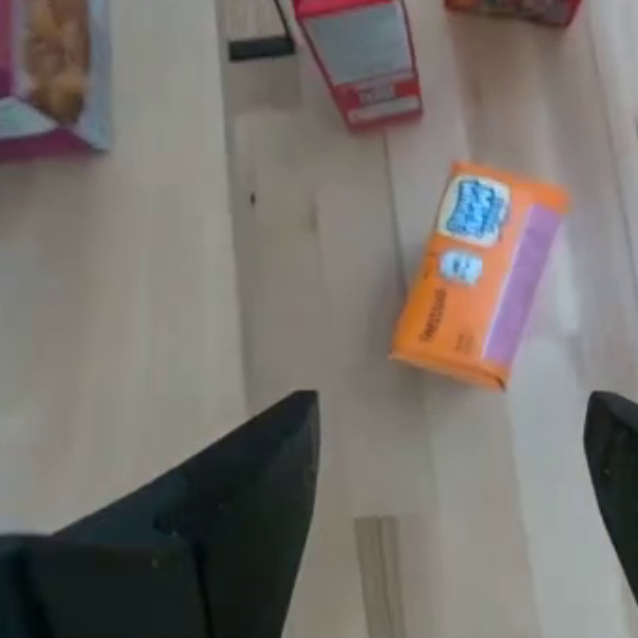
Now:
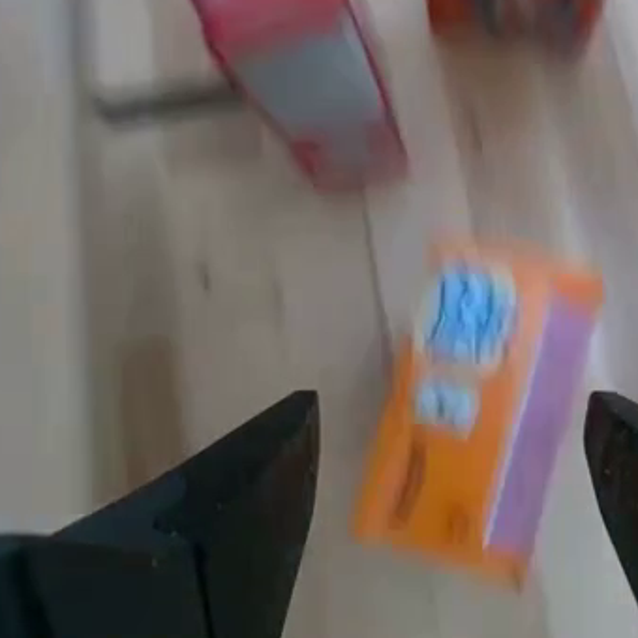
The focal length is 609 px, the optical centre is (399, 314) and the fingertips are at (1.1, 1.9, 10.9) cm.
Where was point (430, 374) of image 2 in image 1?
[449, 245]
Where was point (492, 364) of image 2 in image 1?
[490, 241]
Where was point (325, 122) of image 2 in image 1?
[365, 74]
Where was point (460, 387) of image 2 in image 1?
[469, 254]
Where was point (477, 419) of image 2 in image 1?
[480, 275]
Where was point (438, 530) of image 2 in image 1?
[451, 343]
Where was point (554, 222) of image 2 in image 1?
[537, 162]
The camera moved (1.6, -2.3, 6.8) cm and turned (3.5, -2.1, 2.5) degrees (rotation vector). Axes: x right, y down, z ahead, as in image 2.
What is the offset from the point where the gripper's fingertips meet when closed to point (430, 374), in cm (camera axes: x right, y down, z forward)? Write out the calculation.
Same point in image 1: (449, 245)
Lens distortion: small
Without the rotation = (449, 245) rotated by (-3.5, 2.1, -2.5) degrees = (469, 280)
Shift in y = 280 - 374 = -94 px
Pixels from centre = 280 - 314 = -34 px
Depth = (focal length * move down - pixels from centre * move ahead) / shift = (609 * (-2.3) - (-34) * 6.8) / (-94) = (-1400.7 - (-231.2)) / (-94) = -1169.5 / (-94) = 12.4 cm
Right of the camera = (x - centre x) * depth / focal length = (430 - 399) * 12.4 / 609 = 0.6 cm
Down from the camera = (y - centre y) * depth / focal length = (374 - 314) * 12.4 / 609 = 1.2 cm
From the fingertips = (right, down, depth) - fingertips = (0.6, 1.2, 12.4) - (1.1, 1.9, 10.9) = (-0.5, -0.7, 1.5) cm
Between the fingers? no
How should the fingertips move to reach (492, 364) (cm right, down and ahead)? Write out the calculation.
Same point in image 1: (490, 241)
Lens distortion: small
Without the rotation = (490, 241) rotated by (-3.5, 2.1, -2.5) degrees = (510, 274)
Shift in y = 274 - 364 = -90 px
Pixels from centre = 274 - 314 = -40 px
Depth = (focal length * move down - pixels from centre * move ahead) / shift = (609 * (-2.3) - (-40) * 6.8) / (-90) = (-1400.7 - (-272)) / (-90) = -1128.7 / (-90) = 12.5 cm
Right of the camera = (x - centre x) * depth / focal length = (492 - 399) * 12.5 / 609 = 1.9 cm
Down from the camera = (y - centre y) * depth / focal length = (364 - 314) * 12.5 / 609 = 1.0 cm
From the fingertips = (right, down, depth) - fingertips = (1.9, 1.0, 12.5) - (1.1, 1.9, 10.9) = (0.8, -0.9, 1.6) cm
Between the fingers? no
